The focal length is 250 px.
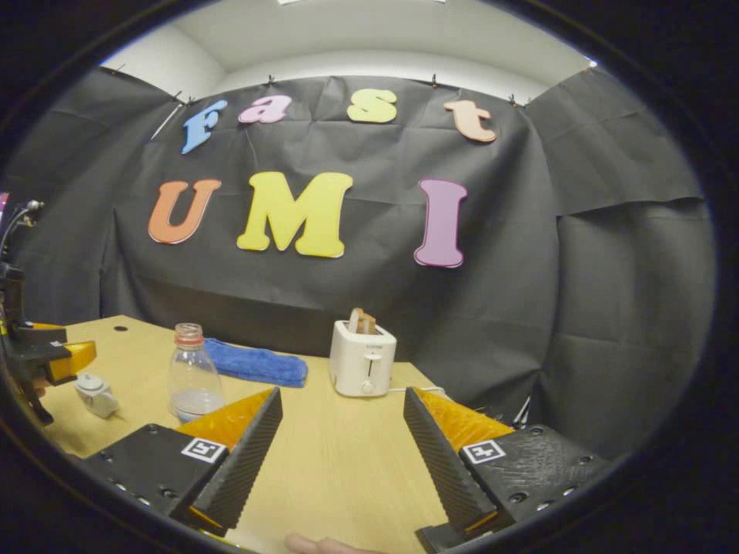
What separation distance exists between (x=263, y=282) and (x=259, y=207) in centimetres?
29.1

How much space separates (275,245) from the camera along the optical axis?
0.74m

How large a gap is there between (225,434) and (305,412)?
0.41 meters

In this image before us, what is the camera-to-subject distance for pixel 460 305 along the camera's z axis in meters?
0.74

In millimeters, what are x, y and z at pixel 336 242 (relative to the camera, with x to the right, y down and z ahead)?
(-101, -119, 747)

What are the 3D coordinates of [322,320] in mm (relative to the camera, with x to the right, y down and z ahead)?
(-141, 151, 735)

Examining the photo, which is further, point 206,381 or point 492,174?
point 492,174

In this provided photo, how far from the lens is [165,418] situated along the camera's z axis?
0.760 feet

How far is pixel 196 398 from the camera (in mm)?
173

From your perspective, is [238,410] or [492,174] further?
[492,174]

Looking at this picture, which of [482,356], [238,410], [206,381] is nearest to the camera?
[238,410]

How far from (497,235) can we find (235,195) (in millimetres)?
911

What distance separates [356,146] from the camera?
78.4 cm

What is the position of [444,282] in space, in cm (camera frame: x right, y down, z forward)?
(23.7, 1.7, 75.3)

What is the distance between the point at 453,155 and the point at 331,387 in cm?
93.2

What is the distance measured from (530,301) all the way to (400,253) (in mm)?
442

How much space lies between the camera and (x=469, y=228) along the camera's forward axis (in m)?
0.74

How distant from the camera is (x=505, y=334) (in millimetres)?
667

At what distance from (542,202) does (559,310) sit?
39.7cm

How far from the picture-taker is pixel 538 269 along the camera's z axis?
24.95 inches

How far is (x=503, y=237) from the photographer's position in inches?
27.88

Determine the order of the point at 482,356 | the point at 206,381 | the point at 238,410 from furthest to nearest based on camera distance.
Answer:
the point at 482,356 → the point at 206,381 → the point at 238,410

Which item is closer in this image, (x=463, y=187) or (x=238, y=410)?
(x=238, y=410)
